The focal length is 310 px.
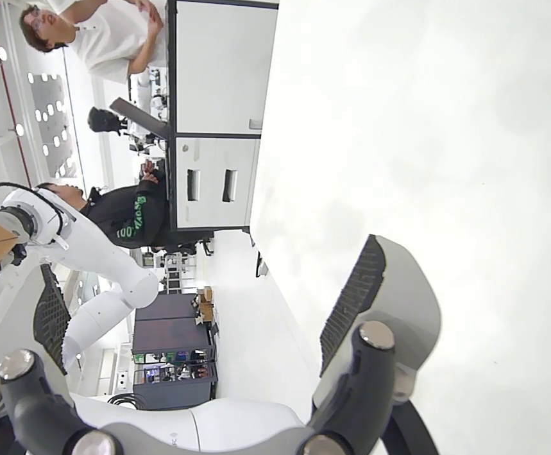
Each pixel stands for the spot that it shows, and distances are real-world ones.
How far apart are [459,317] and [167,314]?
6019mm

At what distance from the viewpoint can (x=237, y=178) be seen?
1.092 m

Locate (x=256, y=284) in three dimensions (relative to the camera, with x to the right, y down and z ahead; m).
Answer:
(-0.245, 0.638, 3.366)

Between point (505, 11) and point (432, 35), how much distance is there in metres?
0.072

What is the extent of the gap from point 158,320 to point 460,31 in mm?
6077

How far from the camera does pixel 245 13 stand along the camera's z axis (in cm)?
89.9

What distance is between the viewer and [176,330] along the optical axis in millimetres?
5461

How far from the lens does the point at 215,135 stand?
0.999 m

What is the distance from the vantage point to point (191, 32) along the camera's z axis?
0.849m

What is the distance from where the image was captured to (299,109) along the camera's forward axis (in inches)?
23.11

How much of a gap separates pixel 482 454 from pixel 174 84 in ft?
3.224

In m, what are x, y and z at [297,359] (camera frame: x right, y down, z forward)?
(0.147, 1.006, 2.323)

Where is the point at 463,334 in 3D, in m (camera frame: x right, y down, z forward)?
(0.160, 0.093, 0.285)

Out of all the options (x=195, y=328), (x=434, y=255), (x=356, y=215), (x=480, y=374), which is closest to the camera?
(x=480, y=374)

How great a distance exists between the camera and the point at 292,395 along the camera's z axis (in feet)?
7.861

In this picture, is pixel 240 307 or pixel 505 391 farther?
pixel 240 307

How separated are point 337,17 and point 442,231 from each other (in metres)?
0.346

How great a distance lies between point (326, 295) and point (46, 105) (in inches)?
344.59

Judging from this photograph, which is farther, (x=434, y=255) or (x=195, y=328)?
(x=195, y=328)

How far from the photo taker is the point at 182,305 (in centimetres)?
577.2

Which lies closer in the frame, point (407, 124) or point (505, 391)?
point (505, 391)

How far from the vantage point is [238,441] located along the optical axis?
1.524ft

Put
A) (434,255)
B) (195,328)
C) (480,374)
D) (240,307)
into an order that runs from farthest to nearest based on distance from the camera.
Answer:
(195,328) → (240,307) → (434,255) → (480,374)
